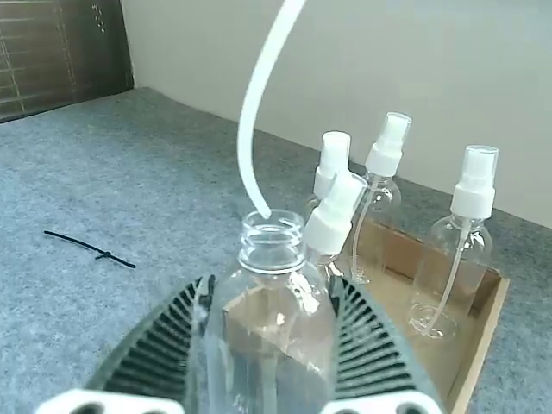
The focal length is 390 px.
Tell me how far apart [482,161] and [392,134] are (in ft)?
0.201

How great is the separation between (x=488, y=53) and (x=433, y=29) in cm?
5.9

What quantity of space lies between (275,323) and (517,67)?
1.246 feet

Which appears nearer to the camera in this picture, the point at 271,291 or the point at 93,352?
the point at 271,291

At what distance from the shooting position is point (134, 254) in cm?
35.4

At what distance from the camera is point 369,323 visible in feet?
0.322

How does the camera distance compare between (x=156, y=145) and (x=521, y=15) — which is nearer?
(x=521, y=15)

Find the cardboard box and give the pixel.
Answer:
[473,338]

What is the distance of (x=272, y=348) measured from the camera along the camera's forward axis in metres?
0.111

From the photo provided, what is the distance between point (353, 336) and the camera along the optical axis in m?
0.096

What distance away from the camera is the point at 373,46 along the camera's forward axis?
441 mm

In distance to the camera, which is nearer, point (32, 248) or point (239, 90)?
point (32, 248)

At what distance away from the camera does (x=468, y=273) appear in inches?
9.97

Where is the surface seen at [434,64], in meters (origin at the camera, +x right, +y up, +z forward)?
(0.157, 0.151, 0.412)

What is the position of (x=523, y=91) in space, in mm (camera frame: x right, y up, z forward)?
(230, 111, 376)

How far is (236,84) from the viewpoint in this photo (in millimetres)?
583

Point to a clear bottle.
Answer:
[269,336]

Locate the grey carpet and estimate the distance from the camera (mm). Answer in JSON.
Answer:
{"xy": [103, 172], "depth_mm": 471}

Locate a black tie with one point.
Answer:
(105, 254)

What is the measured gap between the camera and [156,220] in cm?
39.8

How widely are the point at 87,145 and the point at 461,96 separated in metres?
0.469
